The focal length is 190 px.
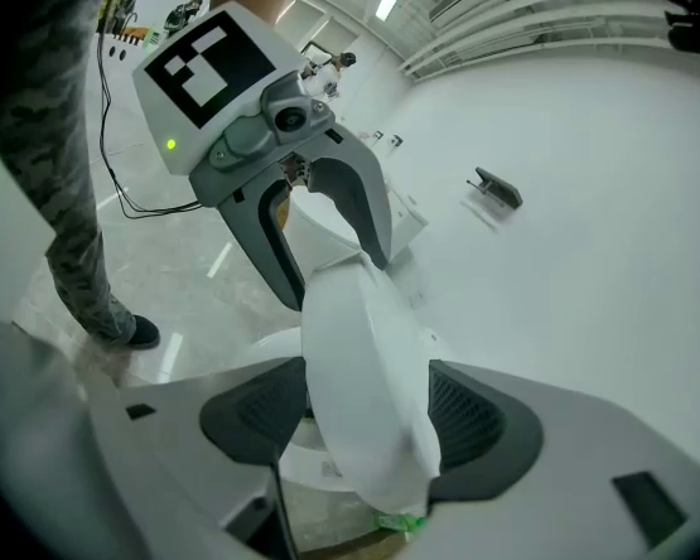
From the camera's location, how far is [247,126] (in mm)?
101

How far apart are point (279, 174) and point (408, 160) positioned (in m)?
1.880

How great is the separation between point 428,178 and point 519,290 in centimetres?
103.9

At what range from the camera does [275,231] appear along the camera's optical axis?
0.430 ft

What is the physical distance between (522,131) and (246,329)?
5.672 ft

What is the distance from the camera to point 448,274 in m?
0.799

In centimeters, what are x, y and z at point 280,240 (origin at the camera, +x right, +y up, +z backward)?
(-5.1, 2.8, -13.3)

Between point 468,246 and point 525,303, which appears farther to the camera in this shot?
point 468,246

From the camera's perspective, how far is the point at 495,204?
69.5 cm

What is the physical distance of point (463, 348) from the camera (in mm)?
620

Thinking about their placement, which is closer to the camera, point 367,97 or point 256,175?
point 256,175

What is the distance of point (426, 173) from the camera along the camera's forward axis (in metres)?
1.236

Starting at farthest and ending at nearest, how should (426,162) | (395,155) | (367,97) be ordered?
(367,97) → (395,155) → (426,162)

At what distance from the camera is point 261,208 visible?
0.124m

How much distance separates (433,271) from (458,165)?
29.73 inches

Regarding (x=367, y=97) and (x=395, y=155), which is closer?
(x=395, y=155)

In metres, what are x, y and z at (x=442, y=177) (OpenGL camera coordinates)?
(0.610, 0.688, -1.079)

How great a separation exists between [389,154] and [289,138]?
2.459 meters

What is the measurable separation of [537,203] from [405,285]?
740 millimetres

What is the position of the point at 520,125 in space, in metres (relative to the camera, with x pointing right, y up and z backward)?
(0.968, 0.885, -0.640)

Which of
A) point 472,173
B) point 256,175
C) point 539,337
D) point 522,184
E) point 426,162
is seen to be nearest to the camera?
point 256,175

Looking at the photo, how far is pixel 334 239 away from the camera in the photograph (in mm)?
880

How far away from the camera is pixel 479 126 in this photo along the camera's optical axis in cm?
91.1
